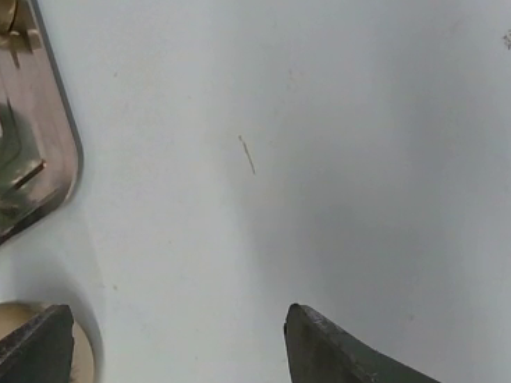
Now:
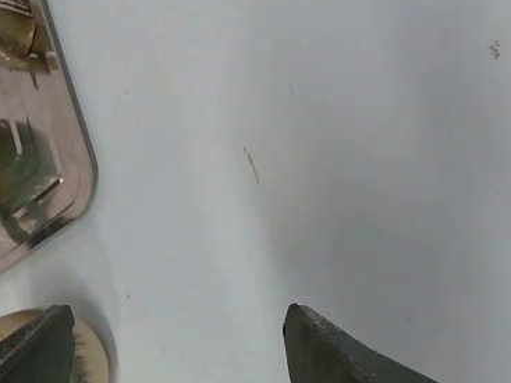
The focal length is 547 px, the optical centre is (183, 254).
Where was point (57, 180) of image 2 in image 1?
[40, 165]
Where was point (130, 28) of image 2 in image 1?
[118, 6]
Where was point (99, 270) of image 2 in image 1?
[84, 261]
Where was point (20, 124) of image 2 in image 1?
[0, 105]
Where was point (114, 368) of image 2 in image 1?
[100, 362]
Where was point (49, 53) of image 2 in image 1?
[31, 31]
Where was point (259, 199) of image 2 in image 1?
[255, 191]
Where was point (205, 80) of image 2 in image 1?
[198, 63]
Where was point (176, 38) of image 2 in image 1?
[168, 18]
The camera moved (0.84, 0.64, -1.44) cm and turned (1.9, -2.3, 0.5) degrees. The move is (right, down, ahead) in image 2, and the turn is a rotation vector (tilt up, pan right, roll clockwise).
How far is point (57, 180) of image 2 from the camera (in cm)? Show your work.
In image 1: (40, 165)
Lens distortion: small
With the camera's turn undone = (40, 165) rotated by (-1.9, 2.3, -0.5) degrees = (63, 185)
Disparity in x = 63 − 57 = 6 px, too small to triangulate
Depth ≈ 45.6 cm
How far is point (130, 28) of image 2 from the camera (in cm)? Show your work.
In image 1: (118, 6)
Lens distortion: small
With the camera's turn undone = (118, 6) rotated by (-1.9, 2.3, -0.5) degrees = (139, 29)
Disparity in x = 139 − 130 = 9 px, too small to triangulate
Depth ≈ 40.2 cm
